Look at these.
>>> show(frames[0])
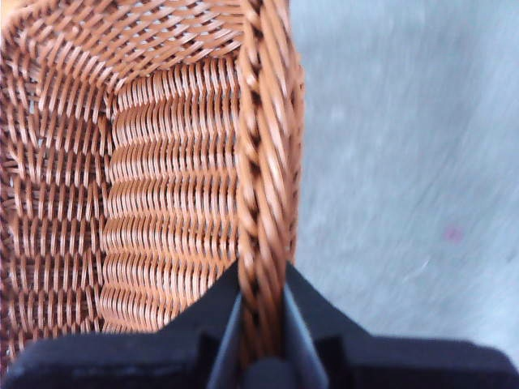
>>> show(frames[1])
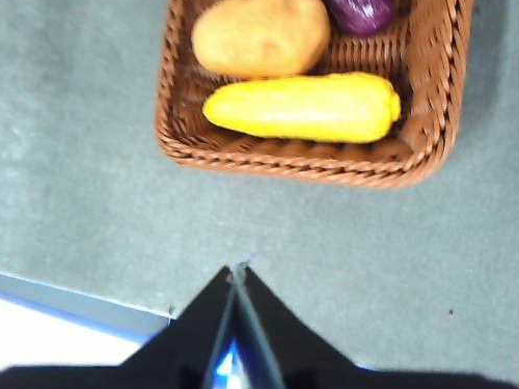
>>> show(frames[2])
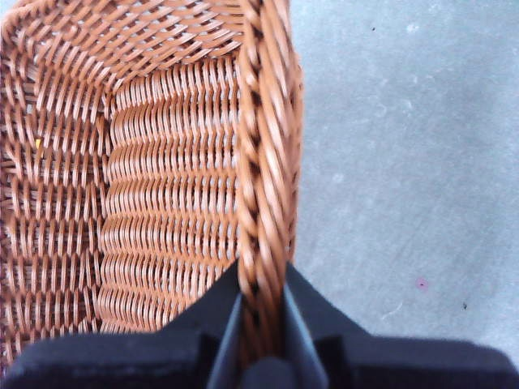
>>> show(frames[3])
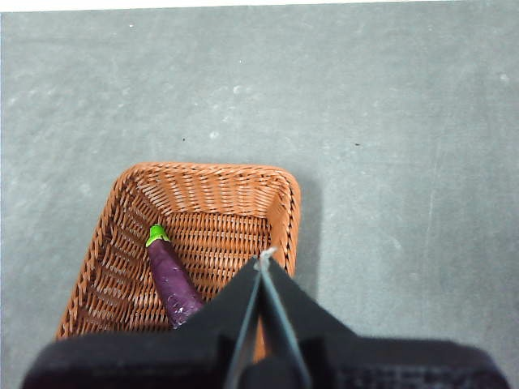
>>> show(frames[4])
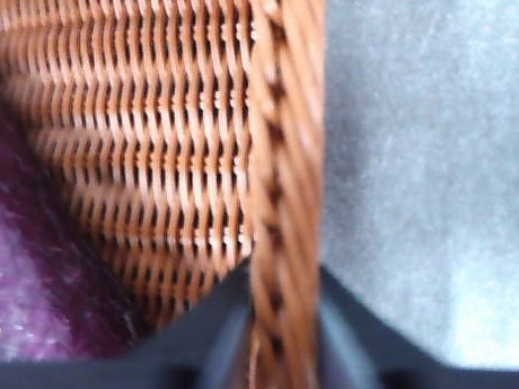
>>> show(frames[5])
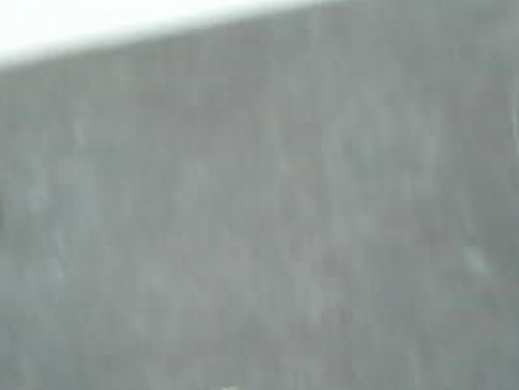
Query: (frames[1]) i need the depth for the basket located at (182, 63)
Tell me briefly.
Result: About 33 cm.
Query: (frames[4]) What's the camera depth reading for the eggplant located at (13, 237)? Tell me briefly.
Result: Around 15 cm.
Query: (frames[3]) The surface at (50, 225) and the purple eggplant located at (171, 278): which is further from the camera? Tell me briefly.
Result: The surface at (50, 225), it's more distant.
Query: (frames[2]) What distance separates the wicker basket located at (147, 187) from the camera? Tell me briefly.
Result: It's about 21 cm away.
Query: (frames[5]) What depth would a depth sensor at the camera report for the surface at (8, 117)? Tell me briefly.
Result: Approximately 64 cm.
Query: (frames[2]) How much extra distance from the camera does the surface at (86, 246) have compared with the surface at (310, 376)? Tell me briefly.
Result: Roughly 16 cm farther from the camera.
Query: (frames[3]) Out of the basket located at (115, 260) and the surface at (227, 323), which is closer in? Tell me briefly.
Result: That's the surface at (227, 323).
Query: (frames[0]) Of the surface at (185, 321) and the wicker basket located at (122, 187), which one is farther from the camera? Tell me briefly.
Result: the wicker basket located at (122, 187)
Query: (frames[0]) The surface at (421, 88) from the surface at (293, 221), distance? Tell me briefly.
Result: The distance is about 21 cm.
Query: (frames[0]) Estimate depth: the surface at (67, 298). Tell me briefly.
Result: About 21 cm from the camera.
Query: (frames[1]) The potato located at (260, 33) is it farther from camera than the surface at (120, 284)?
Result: no
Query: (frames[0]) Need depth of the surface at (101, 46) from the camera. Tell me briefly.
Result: The depth is 20 cm.
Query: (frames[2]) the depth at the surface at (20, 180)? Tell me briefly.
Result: Somewhere near 20 cm.
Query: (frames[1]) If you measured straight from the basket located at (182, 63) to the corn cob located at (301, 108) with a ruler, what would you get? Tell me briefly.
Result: The distance is about 9 cm.
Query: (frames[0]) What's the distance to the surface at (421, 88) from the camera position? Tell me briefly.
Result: I'd estimate 28 cm.
